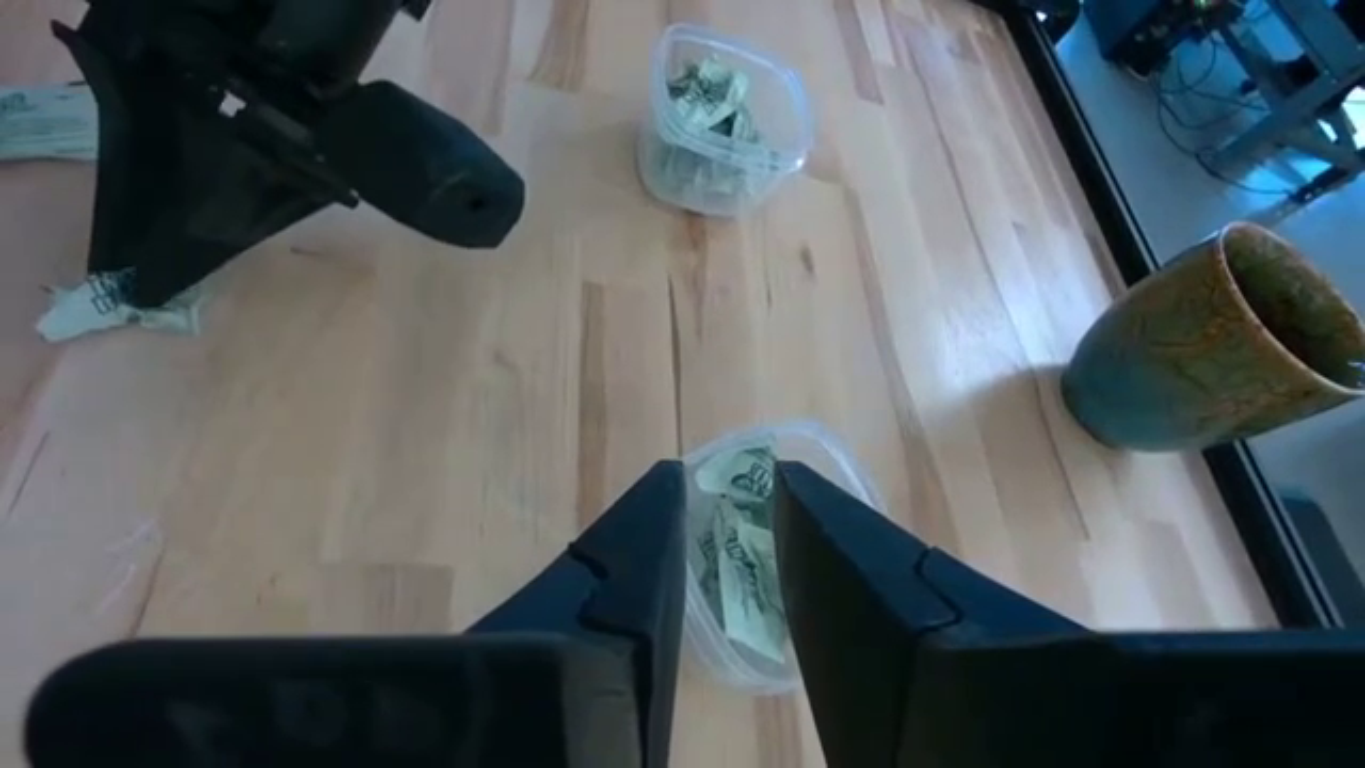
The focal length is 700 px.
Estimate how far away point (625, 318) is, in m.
0.320
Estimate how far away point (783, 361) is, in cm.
34.2
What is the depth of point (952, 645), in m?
0.055
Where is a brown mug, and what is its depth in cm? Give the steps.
Location: (1221, 353)
Endpoints: (1176, 258), (1241, 437)
Span in the image = √((1241 − 1176)² + (437 − 258)²) = 190 px
Physical span ≈ 9.4 cm
Distance = focal length × physical span / span in the image = 700 × 9.4 / 190 = 34.6 cm
